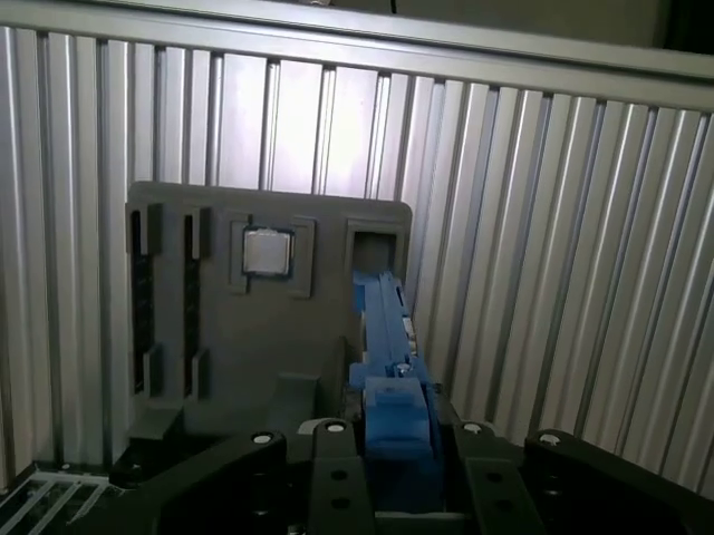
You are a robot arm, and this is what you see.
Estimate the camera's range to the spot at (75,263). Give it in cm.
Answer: 33.3
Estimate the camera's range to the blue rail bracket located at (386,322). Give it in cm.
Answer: 20.6
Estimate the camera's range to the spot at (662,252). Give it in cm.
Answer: 34.5
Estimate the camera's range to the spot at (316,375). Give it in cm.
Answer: 34.9
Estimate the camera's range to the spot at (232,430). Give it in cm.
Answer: 35.1
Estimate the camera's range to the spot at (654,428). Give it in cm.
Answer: 37.6
